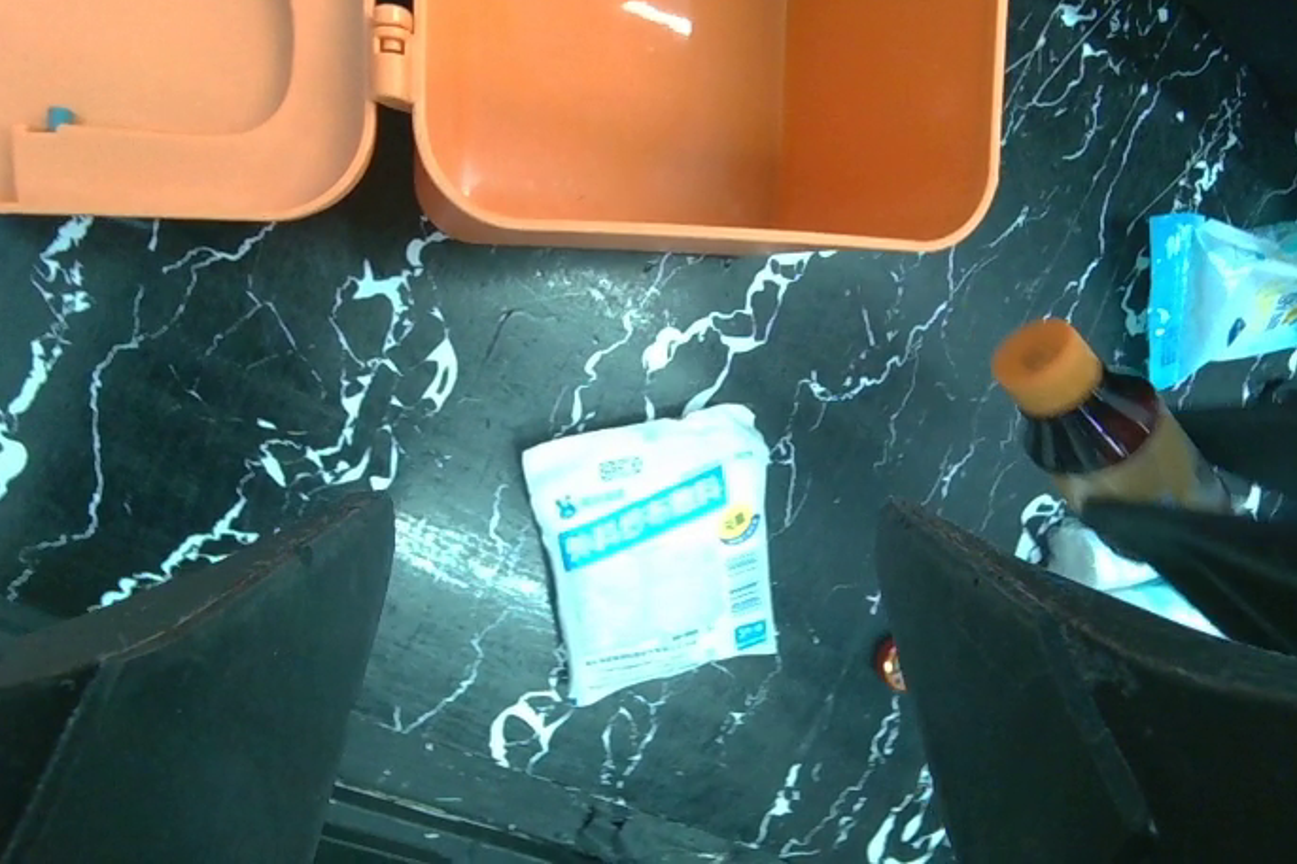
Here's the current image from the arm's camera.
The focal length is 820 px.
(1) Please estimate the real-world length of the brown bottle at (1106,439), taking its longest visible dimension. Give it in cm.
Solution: roughly 7.1 cm
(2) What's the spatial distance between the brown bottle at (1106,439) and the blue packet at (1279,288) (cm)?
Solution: roughly 22.3 cm
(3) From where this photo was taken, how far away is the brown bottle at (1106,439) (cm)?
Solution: roughly 26.0 cm
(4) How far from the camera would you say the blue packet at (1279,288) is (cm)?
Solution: roughly 39.6 cm
